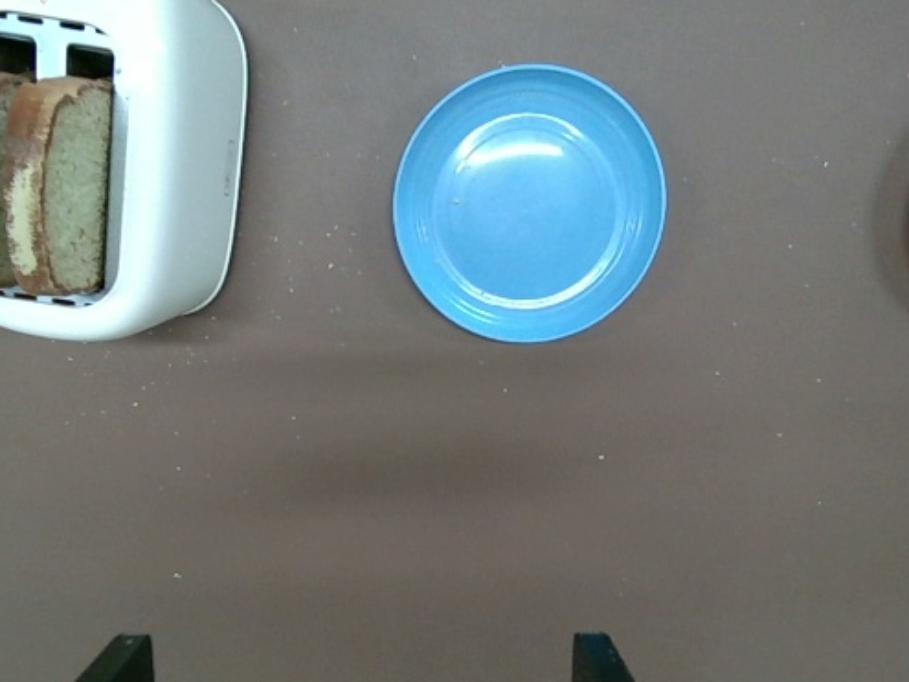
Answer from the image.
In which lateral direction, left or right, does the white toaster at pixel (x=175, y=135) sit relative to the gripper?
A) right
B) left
B

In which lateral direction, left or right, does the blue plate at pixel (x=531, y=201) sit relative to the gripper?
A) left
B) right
B

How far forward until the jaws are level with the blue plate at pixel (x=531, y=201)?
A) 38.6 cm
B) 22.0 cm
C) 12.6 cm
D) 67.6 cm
A

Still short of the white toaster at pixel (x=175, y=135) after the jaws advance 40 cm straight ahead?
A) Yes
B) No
B

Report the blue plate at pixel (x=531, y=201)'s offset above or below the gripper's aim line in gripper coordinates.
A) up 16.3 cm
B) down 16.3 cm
A

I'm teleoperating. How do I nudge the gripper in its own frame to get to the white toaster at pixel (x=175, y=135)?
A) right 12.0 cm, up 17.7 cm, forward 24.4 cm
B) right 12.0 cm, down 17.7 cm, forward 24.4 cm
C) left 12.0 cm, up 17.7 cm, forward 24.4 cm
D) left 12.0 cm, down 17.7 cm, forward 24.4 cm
C

